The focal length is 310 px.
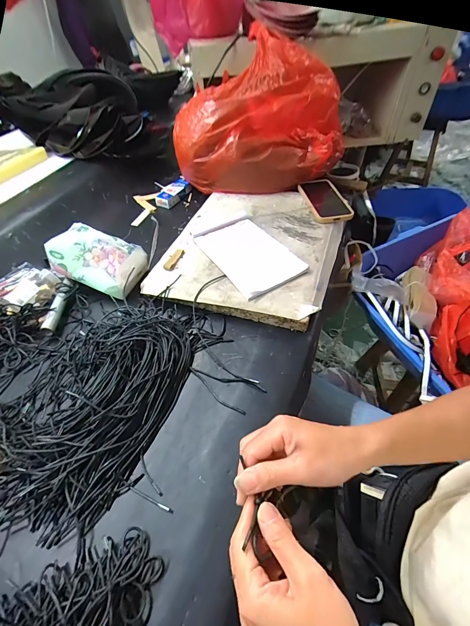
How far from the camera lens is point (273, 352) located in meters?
0.464

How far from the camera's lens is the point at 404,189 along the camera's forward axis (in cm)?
174.7

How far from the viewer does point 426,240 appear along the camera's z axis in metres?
0.801

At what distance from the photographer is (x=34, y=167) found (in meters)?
0.792

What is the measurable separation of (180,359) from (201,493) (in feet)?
0.575

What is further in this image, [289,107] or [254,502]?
[289,107]

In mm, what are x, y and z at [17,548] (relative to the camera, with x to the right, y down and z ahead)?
(-229, 248, 325)

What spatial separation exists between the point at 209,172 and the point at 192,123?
107 mm

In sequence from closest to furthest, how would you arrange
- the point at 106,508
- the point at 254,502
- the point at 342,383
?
1. the point at 254,502
2. the point at 106,508
3. the point at 342,383

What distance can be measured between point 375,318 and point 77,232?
0.597 m

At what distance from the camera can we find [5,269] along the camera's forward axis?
593 millimetres

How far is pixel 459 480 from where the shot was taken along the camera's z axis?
0.333m

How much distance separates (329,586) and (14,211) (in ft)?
2.632

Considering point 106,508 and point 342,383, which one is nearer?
point 106,508

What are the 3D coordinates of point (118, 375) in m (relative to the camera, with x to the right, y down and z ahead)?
(-0.156, 0.083, 0.412)

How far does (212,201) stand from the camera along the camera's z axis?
73.2 centimetres

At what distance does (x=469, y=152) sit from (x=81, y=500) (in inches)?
112.28

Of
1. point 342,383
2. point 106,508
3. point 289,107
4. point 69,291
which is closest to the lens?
point 106,508

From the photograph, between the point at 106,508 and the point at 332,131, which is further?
the point at 332,131

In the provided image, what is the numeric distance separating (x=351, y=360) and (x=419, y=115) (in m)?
0.825

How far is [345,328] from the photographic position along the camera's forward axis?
133.6cm

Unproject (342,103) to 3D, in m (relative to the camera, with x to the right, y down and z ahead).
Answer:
(0.301, -0.586, 0.863)

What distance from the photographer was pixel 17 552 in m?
0.323
